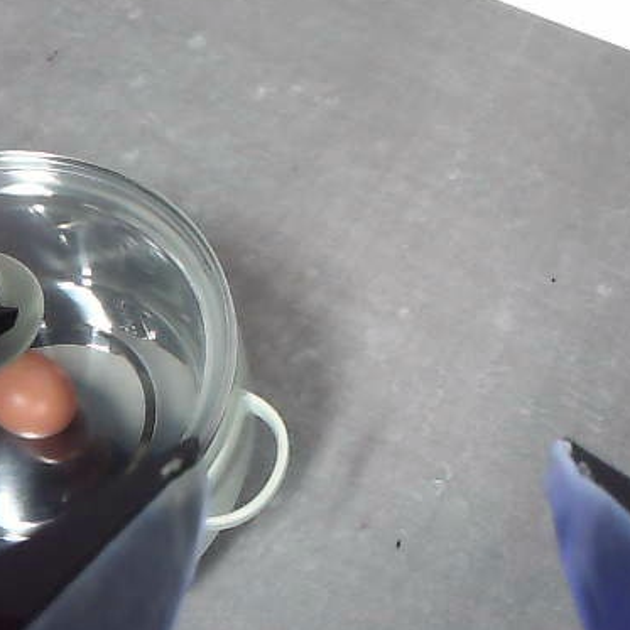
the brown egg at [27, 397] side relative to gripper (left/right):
Left.
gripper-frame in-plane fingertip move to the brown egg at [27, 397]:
0.187 metres to the left, 0.118 metres down.
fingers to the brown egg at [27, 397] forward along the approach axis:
0.247 metres.
